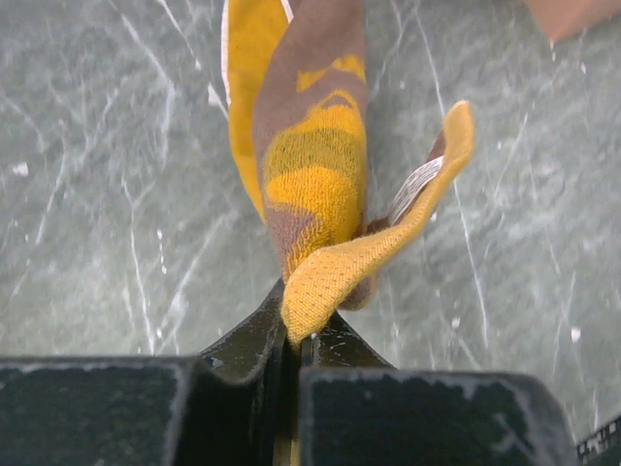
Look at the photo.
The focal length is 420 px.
Q: Point [159, 449] is how far from the camera?
A: 30 millimetres.
Q: is point [426, 141] further away than 900 millimetres from cam
A: No.
Q: i need the depth for point [618, 358]
A: 350 millimetres.
